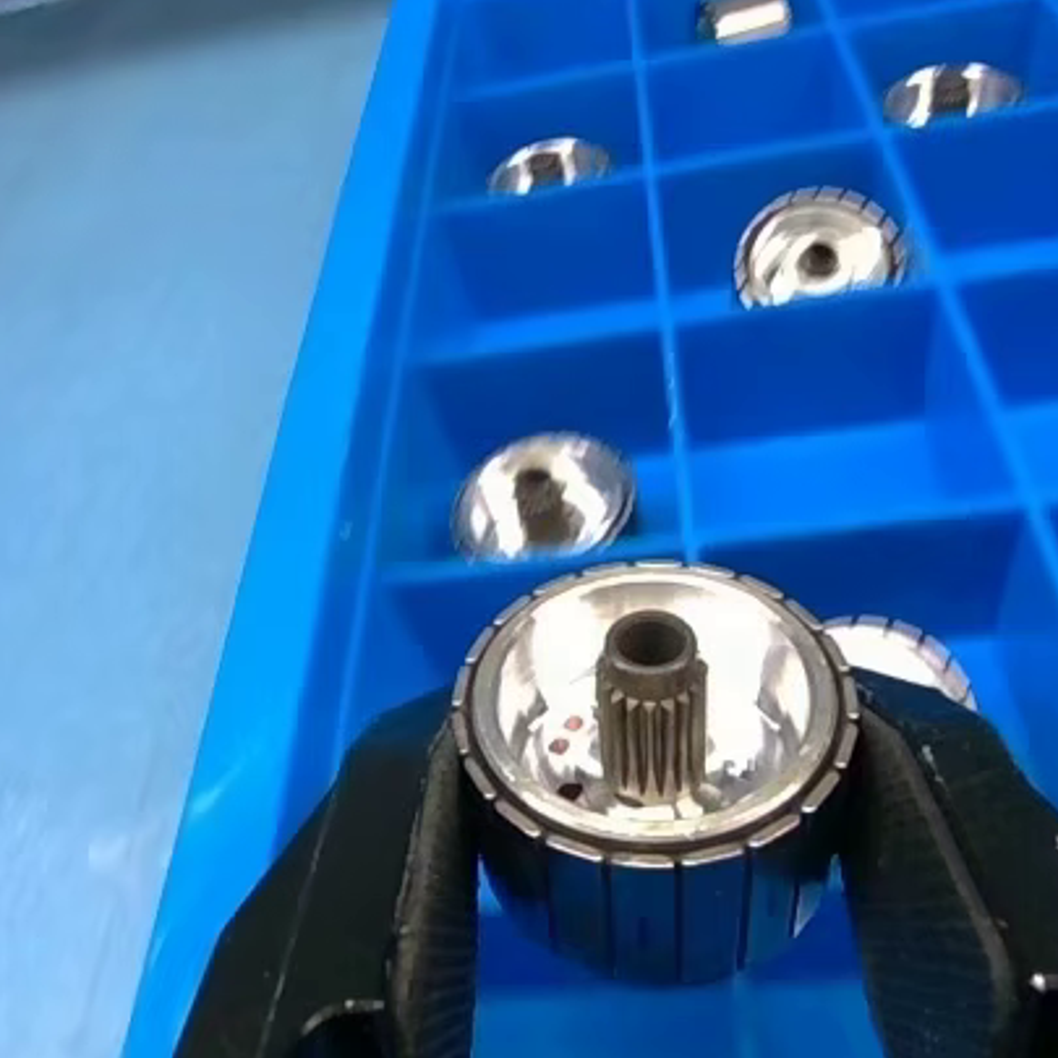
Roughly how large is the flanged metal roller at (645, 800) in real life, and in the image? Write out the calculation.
Real size ≈ 3.8 cm
Edge pixels: (626, 978), (672, 562)
Size in pixels = √((672 - 626)² + (978 - 562)²) = 419 px
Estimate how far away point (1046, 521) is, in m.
0.148
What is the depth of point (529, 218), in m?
0.226
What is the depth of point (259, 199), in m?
0.328
